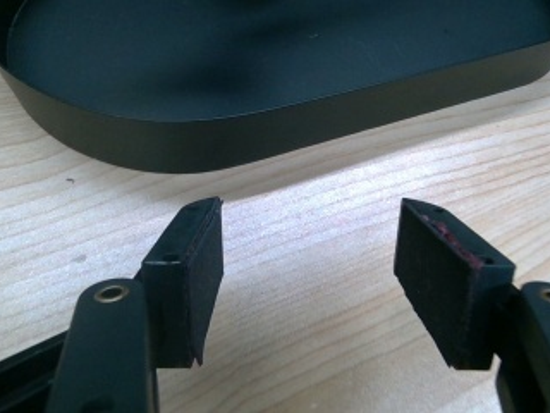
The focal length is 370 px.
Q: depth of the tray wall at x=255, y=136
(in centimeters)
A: It's about 13.0 centimeters away.
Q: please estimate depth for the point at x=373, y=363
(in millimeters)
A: The depth is 116 millimeters.
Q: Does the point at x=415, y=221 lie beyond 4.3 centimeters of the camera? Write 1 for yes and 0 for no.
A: 1
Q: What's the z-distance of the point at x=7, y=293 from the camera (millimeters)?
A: Roughly 114 millimeters.
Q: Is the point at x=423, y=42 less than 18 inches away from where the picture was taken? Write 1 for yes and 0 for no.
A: 1
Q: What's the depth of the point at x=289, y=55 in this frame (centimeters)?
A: The point at x=289, y=55 sits about 17.3 centimeters away.
